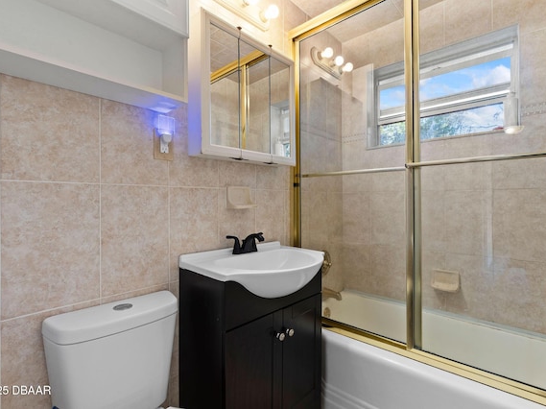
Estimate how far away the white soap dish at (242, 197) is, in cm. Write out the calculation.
Edges: (226, 197), (253, 197)
True size ≈ 14.0 cm
Apparent size = 253 − 226 = 27 px
Focal length ≈ 280 px
Distance = focal length × true size / apparent size = 280 × 14.0 / 27 = 145.2 cm
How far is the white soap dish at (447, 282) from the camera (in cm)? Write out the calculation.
Edges: (431, 281), (460, 281)
True size ≈ 16.5 cm
Apparent size = 460 − 431 = 29 px
Distance = focal length × true size / apparent size = 280 × 16.5 / 29 = 159.3 cm
